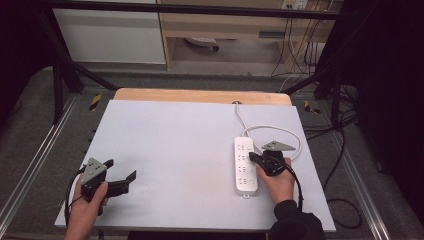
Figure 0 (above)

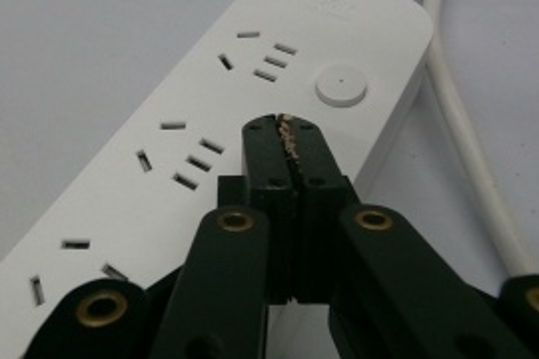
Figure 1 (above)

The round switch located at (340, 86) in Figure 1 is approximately 1.4 cm in width.
